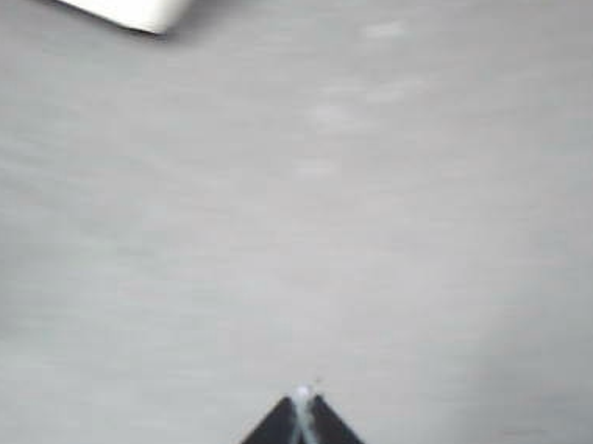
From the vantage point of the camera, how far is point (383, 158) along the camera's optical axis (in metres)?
0.482

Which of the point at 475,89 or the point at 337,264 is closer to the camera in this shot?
the point at 337,264

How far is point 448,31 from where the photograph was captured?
0.557 meters

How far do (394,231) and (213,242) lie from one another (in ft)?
0.379

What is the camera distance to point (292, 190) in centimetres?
45.8

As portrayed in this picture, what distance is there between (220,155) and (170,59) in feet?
0.290

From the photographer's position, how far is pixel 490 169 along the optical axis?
488mm

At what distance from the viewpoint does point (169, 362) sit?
38.5cm

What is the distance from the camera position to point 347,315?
41.4 centimetres

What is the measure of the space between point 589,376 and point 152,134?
311mm

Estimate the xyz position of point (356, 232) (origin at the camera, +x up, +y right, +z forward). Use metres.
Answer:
(-0.007, 0.038, 0.446)

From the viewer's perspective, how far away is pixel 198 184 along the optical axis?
45.2 cm

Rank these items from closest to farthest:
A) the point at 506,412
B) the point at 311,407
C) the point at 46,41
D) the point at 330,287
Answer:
the point at 311,407, the point at 506,412, the point at 330,287, the point at 46,41

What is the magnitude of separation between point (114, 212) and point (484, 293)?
0.233 m

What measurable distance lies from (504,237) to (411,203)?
65mm

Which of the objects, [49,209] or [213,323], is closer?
[213,323]

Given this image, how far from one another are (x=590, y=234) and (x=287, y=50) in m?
0.248

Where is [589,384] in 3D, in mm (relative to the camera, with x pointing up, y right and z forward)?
(-95, 172, 407)

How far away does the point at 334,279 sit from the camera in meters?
0.426

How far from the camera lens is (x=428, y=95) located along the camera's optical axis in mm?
518

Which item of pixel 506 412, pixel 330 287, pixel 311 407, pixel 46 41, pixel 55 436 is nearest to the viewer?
pixel 311 407

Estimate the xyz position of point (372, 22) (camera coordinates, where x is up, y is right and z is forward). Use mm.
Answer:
(152, 58, 552)

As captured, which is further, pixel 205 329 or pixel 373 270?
pixel 373 270
